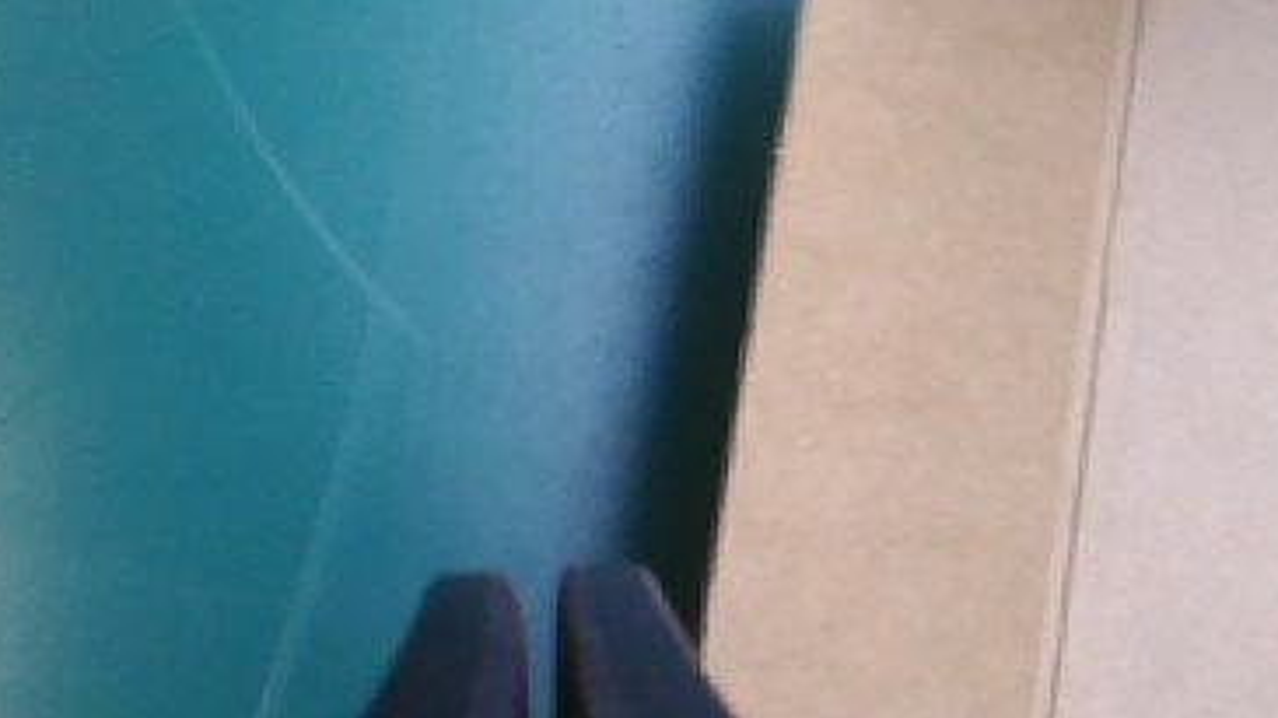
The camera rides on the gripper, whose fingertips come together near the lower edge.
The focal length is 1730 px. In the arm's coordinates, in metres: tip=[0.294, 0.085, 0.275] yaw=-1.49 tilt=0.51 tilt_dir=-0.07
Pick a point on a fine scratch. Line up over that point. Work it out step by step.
Fine scratch: pixel (355, 274)
Where the gripper would land: (448, 564)
Gap right in the picture ≈ -0.017 m
Gap up in the picture ≈ 0.056 m
Picture right, in the arm's axes = (cos(yaw), sin(yaw)) = (cos(-1.49), sin(-1.49)) = (0.081, -0.997)
Picture up, in the arm's axes = (-sin(yaw), cos(yaw)) = (0.997, 0.081)
Move = gap right × picture right + gap up × picture up = -0.017 × (0.081, -0.997) + 0.056 × (0.997, 0.081) = (0.054, 0.021) m
Target = tip + move = (0.294, 0.085) + (0.054, 0.021) = (0.348, 0.106) m
Distance to move = √(0.054² + 0.021²) = 0.058 m
Already lined up (within 0.02 m)? 0.058 ≥ 0.02, so no
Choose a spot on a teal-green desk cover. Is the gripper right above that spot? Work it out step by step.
Teal-green desk cover: pixel (106, 12)
Where the gripper would land: (448, 564)
Gap right in the picture ≈ -0.064 m
Gap up in the picture ≈ 0.107 m
Picture right, in the arm's axes = (cos(yaw), sin(yaw)) = (cos(-1.49), sin(-1.49)) = (0.081, -0.997)
Picture up, in the arm's axes = (-sin(yaw), cos(yaw)) = (0.997, 0.081)
Move = gap right × picture right + gap up × picture up = -0.064 × (0.081, -0.997) + 0.107 × (0.997, 0.081) = (0.101, 0.072) m
Target = tip + move = (0.294, 0.085) + (0.101, 0.072) = (0.395, 0.157) m
Distance to move = √(0.101² + 0.072²) = 0.124 m
Lined up (within 0.02 m)? 0.124 ≥ 0.02, so no
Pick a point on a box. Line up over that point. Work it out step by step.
Box: pixel (1188, 572)
Where the gripper would land: (448, 564)
Gap right in the picture ≈ 0.141 m
Gap up in the picture ≈ -0.005 m
Picture right, in the arm's axes = (cos(yaw), sin(yaw)) = (cos(-1.49), sin(-1.49)) = (0.081, -0.997)
Picture up, in the arm's axes = (-sin(yaw), cos(yaw)) = (0.997, 0.081)
Move = gap right × picture right + gap up × picture up = 0.141 × (0.081, -0.997) + (-0.005) × (0.997, 0.081) = (0.006, -0.141) m
Target = tip + move = (0.294, 0.085) + (0.006, -0.141) = (0.300, -0.056) m
Distance to move = √(0.006² + (-0.141)²) = 0.141 m
Already lined up (within 0.02 m)? 0.141 ≥ 0.02, so no
